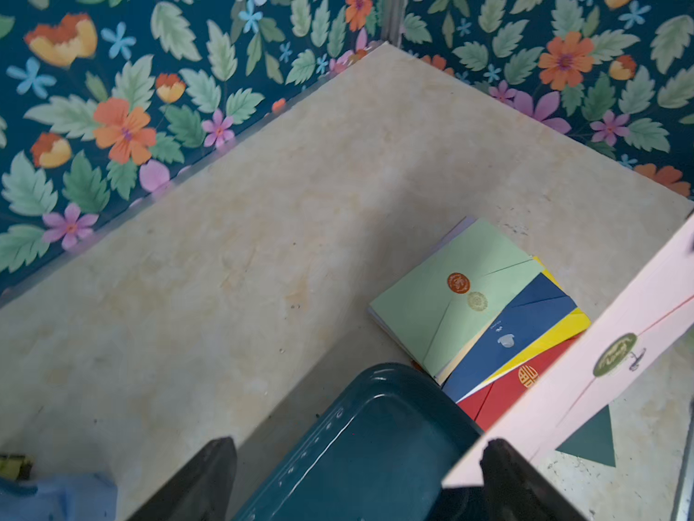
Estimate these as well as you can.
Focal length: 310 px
With x growing to the right, is centre_x minus the pale pink paper envelope seen at x=630, y=336's x greater than zero? no
In the camera view, is neither 'the gripper is right of the pale pink paper envelope seen at x=630, y=336' nor 'the pale pink paper envelope seen at x=630, y=336 is left of the gripper' false? no
